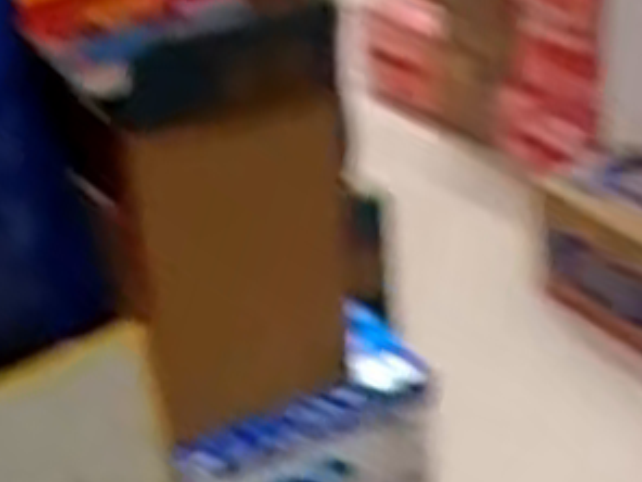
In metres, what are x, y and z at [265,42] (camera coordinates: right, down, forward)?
(-0.039, -0.140, 1.135)

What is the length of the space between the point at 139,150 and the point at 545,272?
48.08 inches

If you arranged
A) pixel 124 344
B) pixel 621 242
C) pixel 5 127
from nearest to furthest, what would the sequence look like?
pixel 5 127 → pixel 124 344 → pixel 621 242

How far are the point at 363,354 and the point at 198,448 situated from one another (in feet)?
0.635

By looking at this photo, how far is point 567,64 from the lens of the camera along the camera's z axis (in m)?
2.438

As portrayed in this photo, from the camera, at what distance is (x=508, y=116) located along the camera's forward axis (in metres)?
2.683

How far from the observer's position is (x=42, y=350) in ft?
4.295

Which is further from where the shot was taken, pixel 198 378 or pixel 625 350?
pixel 625 350

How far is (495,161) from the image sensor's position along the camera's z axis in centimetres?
252.2

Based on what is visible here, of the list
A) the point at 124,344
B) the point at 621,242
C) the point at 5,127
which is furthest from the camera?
the point at 621,242

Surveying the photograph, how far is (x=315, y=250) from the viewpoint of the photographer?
140.2 cm

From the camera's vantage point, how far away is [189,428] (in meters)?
1.392

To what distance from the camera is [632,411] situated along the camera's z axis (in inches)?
89.09

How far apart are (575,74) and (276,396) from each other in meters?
1.166

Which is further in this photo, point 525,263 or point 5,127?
point 525,263

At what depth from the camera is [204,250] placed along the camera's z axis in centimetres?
132.5

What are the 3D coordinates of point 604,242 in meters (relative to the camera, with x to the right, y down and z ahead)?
(0.407, 0.002, 2.291)

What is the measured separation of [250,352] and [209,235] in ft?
0.404

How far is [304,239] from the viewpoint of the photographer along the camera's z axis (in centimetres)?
137.9

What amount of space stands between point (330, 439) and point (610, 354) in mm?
919

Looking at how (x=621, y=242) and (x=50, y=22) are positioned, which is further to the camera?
(x=621, y=242)

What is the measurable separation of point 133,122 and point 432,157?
1.315m

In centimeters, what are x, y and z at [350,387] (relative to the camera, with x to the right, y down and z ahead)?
(2.7, 13.3, 147.2)
